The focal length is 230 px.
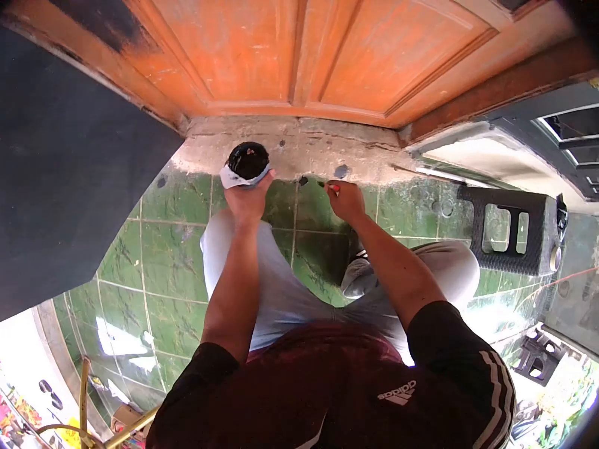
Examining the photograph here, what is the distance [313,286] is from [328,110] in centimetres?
62.9

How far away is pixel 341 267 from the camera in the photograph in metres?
0.821

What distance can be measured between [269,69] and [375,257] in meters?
0.494

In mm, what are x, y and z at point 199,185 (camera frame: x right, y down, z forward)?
(-357, -140, 766)

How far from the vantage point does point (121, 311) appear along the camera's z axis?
78.1 centimetres

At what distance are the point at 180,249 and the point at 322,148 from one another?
0.634m

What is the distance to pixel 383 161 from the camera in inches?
31.21

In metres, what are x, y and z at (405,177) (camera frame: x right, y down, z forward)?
(0.420, -0.184, 0.830)

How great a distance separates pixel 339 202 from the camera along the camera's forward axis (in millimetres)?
570

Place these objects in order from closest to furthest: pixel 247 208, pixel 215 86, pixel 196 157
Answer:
1. pixel 247 208
2. pixel 215 86
3. pixel 196 157

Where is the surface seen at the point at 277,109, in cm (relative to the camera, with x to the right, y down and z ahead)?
(-6.9, -39.2, 71.8)

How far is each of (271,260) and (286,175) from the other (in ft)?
1.200

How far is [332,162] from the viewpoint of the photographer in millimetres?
775

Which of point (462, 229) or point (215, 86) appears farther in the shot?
point (462, 229)

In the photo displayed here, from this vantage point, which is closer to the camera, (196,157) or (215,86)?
(215,86)

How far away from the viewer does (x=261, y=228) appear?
56.8cm

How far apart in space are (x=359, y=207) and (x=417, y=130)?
0.385 metres

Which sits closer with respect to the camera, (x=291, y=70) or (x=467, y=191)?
(x=291, y=70)

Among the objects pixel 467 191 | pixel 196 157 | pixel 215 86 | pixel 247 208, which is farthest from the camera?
pixel 467 191

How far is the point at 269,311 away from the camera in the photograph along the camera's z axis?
0.467 m

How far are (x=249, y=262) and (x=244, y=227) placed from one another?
0.238 feet

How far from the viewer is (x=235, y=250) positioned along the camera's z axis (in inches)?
17.92

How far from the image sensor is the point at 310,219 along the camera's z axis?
80.8 centimetres
